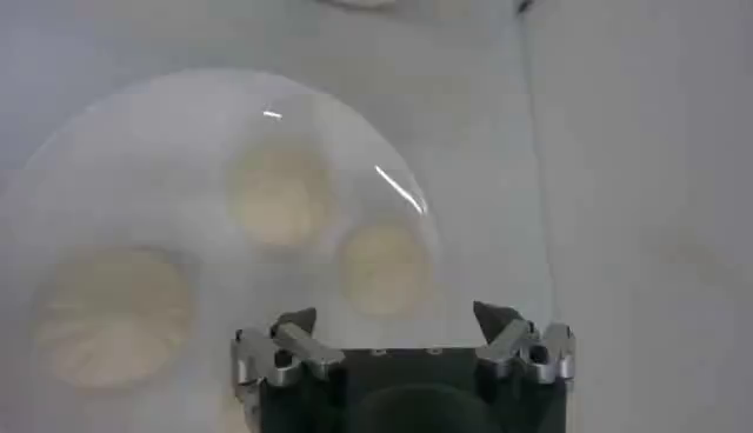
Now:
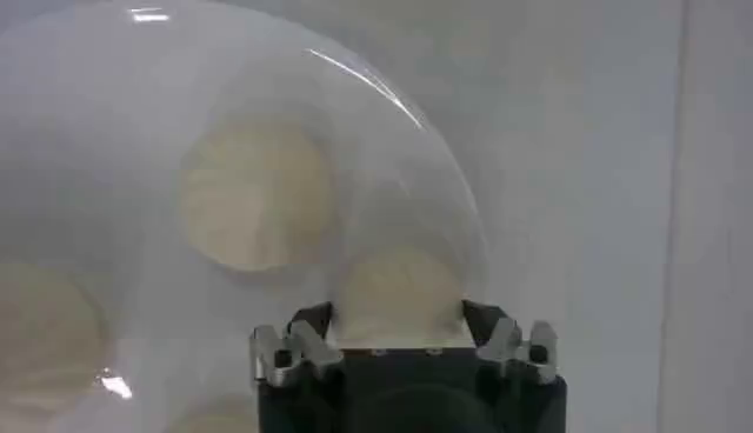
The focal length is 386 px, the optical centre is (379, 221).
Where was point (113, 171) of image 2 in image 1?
[181, 187]
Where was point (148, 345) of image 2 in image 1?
[218, 307]
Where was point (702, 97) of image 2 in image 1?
[547, 114]
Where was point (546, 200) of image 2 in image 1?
[463, 188]
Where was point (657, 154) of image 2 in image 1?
[527, 153]
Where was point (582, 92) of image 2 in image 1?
[474, 116]
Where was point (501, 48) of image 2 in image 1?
[419, 91]
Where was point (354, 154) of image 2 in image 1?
[338, 165]
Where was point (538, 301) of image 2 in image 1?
[469, 256]
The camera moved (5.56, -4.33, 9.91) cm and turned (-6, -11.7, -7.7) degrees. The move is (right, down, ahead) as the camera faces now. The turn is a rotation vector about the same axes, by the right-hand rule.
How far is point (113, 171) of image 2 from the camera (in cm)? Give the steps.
Match in image 1: (181, 187)
Lens distortion: small
Corrected for the turn = (181, 187) rotated by (6, 11.7, 7.7) degrees = (278, 130)
Disparity in x = 278 - 113 = 165 px
Pixels from centre = 278 - 379 = -101 px
Depth = (focal length * move right - pixels from centre * move ahead) / disparity = (386 * 5.56 - (-101) * 9.91) / 165 = (2146.16 - (-1000.91)) / 165 = 3147.07 / 165 = 19.1 cm
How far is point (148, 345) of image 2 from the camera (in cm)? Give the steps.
Match in image 1: (218, 307)
Lens distortion: small
Corrected for the turn = (218, 307) rotated by (6, 11.7, 7.7) degrees = (299, 246)
Disparity in x = 299 - 148 = 151 px
Pixels from centre = 299 - 379 = -80 px
Depth = (focal length * move right - pixels from centre * move ahead) / disparity = (386 * 5.56 - (-80) * 9.91) / 151 = (2146.16 - (-792.8)) / 151 = 2938.96 / 151 = 19.5 cm
